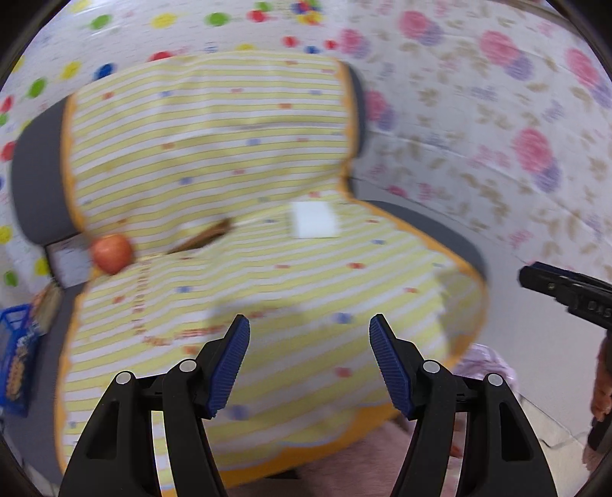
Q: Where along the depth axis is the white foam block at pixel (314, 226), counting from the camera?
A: Around 37cm.
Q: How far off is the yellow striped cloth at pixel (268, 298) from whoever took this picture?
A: Around 25cm.
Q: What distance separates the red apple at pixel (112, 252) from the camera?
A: Around 28cm.
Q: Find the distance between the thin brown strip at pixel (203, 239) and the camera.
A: Around 38cm.
